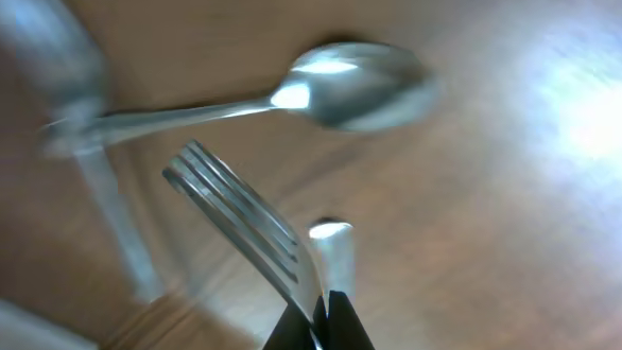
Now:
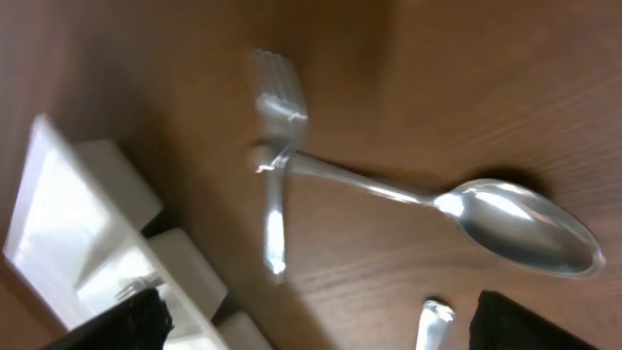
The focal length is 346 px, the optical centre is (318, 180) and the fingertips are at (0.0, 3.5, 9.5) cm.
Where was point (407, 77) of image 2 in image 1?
out of view
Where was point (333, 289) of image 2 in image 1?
[222, 267]
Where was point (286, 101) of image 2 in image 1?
[65, 55]
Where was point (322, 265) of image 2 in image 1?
[200, 244]
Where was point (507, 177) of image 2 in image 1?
[324, 41]
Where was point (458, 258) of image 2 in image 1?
[323, 162]
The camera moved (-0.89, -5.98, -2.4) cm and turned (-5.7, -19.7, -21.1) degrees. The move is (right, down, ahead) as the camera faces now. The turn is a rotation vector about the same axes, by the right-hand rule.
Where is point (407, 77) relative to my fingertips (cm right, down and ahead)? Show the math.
In image 1: out of view, so can't triangulate
Depth ≈ 16.2 cm
Right of the camera = (x - centre x) × depth / focal length = (407 - 318) × 16.2 / 346 = 4.2 cm
Down from the camera = (y - centre y) × depth / focal length = (77 - 180) × 16.2 / 346 = -4.8 cm
From the fingertips = (right, down, depth) - fingertips = (4.2, -4.8, 16.2) - (0.0, 3.5, 9.5) = (4.2, -8.3, 6.7) cm
If I closed now, would that point be between the fingertips? no
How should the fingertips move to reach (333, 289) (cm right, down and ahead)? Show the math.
In image 1: (222, 267)
Lens distortion: small
Corrected for the turn = (222, 267) rotated by (5.7, 19.7, 21.1) degrees = (324, 212)
Shift in y = 212 - 289 = -77 px
Pixels from centre = 212 - 180 = 32 px
Depth = (focal length × move down - pixels from centre × move ahead) / shift = (346 × (-5.98) - 32 × (-2.4)) / (-77) = (-2069.08 - (-76.8)) / (-77) = -1992.28 / (-77) = 25.9 cm
Right of the camera = (x - centre x) × depth / focal length = (333 - 318) × 25.9 / 346 = 1.1 cm
Down from the camera = (y - centre y) × depth / focal length = (289 - 180) × 25.9 / 346 = 8.2 cm
From the fingertips = (right, down, depth) - fingertips = (1.1, 8.2, 25.9) - (0.0, 3.5, 9.5) = (1.1, 4.7, 16.4) cm
If I closed now, would that point be between the fingertips? no
